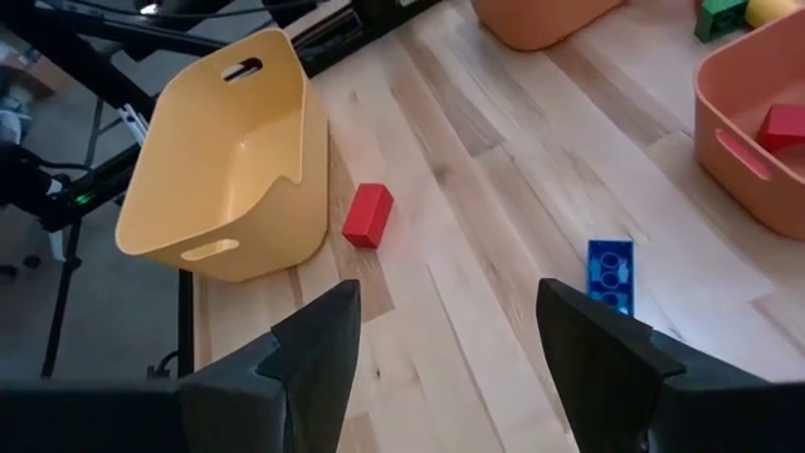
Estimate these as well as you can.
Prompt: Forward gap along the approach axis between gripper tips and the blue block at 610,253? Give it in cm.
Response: 18.8 cm

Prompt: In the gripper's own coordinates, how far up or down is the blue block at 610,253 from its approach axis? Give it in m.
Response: down 0.070 m

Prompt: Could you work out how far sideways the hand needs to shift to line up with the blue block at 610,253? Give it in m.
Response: right 0.144 m

